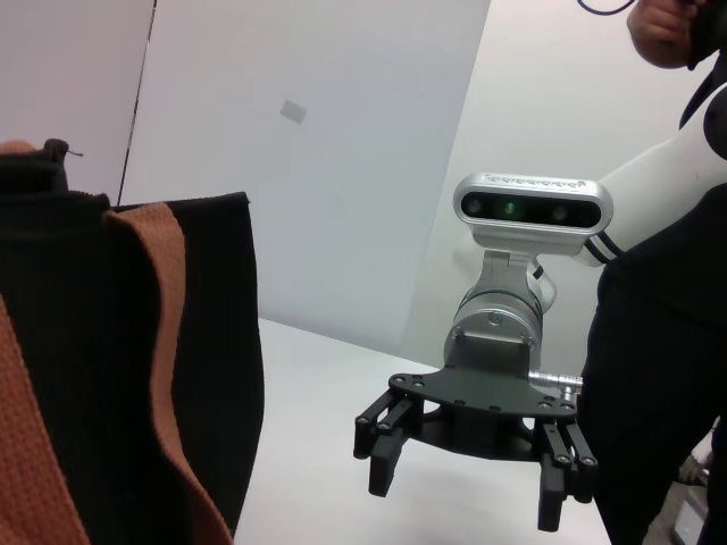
**What depth would a depth sensor at the camera report for pixel (x=558, y=137)? (in cm) Tell me briefly.**
Roughly 168.2 cm.

**Depth reading at pixel (x=325, y=285)? (in cm) Answer in a sentence.**
It's 89.5 cm away.

**What depth would a depth sensor at the camera report for pixel (x=286, y=478)? (in cm) Tell me briefly.**
Maybe 47.2 cm.

**dist pixel (x=486, y=165) to pixel (x=293, y=305)? (in cm) Tell me briefly.**
96.1 cm

**From the camera's viewpoint, is pixel (x=125, y=49) closer in than pixel (x=486, y=165)? (yes/no)**
yes

**How much distance lies between pixel (x=120, y=173) and pixel (x=286, y=478), point to point? (in cm) Answer in a sentence.**
That's roughly 59.2 cm.

**How far is pixel (x=558, y=137) from pixel (x=125, y=49)? (in cm) Answer in a sentence.**
It's about 113.3 cm.

**Find the depth of pixel (x=120, y=173). (in cm) Tell me briefly.**
92.5 cm from the camera.

